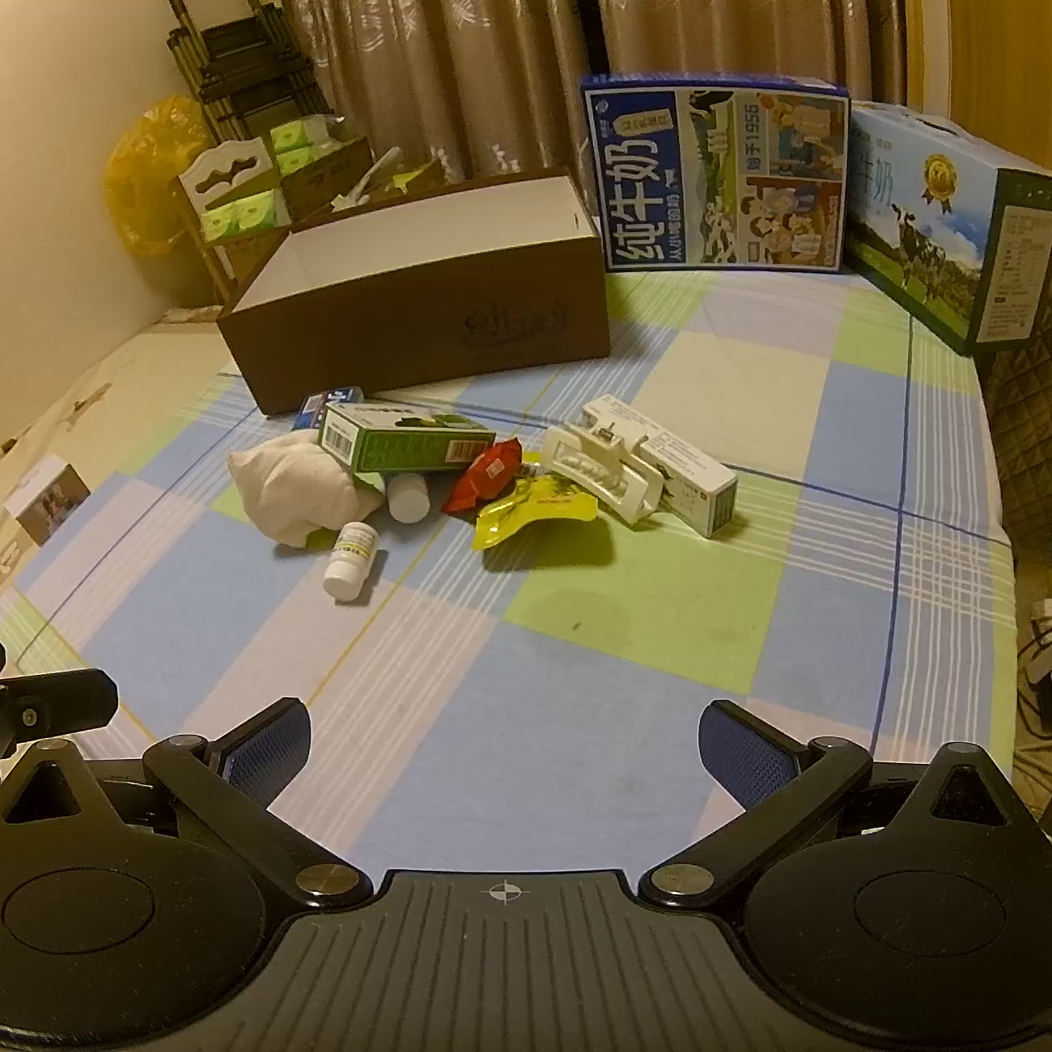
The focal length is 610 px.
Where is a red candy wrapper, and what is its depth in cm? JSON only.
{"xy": [498, 462], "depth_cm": 40.5}
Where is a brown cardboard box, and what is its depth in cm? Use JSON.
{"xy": [485, 275], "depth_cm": 44.6}
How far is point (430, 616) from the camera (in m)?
0.364
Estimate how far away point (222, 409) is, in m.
0.584
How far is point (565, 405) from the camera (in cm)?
47.6
